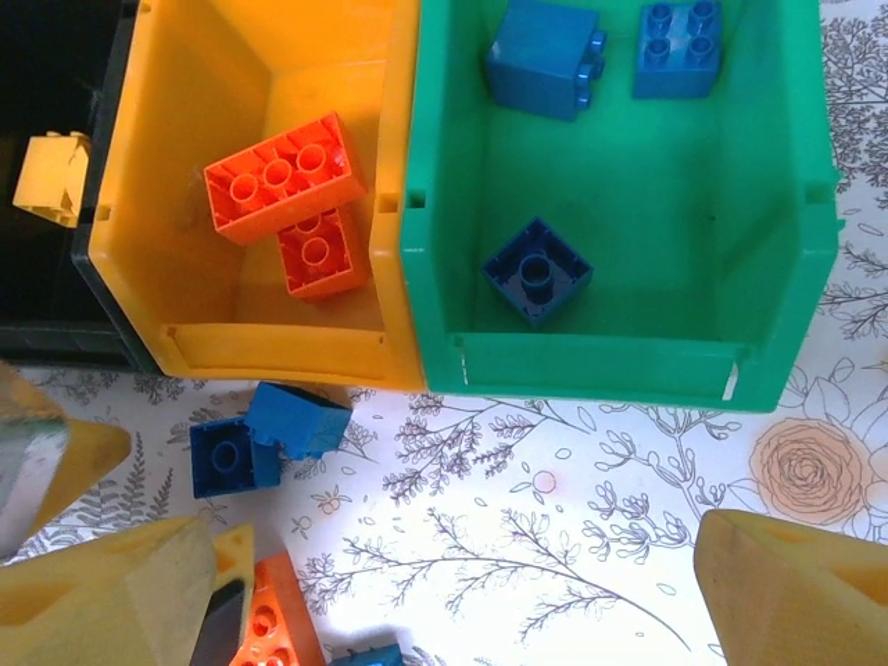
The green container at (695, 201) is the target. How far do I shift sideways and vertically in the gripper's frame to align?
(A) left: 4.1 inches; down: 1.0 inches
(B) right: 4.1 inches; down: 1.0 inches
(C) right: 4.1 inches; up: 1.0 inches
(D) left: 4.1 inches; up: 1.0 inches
C
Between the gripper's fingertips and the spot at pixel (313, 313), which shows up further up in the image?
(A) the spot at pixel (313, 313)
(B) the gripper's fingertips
A
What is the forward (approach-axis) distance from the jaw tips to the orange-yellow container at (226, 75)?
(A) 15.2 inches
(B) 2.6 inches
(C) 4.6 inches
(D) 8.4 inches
D
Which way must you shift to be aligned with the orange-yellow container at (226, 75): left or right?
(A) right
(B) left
B
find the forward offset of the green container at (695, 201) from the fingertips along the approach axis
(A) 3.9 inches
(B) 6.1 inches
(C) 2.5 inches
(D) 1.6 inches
B
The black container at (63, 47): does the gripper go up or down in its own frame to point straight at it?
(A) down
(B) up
B
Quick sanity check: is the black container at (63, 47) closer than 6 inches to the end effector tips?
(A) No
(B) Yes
A
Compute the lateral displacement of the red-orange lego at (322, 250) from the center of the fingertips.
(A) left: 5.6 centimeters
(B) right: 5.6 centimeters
A
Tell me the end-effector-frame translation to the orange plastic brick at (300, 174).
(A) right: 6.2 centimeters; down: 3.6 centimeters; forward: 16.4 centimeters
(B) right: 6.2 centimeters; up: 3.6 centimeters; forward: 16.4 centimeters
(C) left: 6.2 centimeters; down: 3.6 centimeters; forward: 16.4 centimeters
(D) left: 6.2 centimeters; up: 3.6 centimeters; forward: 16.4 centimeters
D
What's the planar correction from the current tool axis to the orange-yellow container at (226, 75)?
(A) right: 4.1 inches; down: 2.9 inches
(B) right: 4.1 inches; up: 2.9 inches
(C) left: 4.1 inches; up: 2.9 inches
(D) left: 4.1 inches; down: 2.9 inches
C
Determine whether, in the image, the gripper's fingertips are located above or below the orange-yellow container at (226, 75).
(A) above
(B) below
B
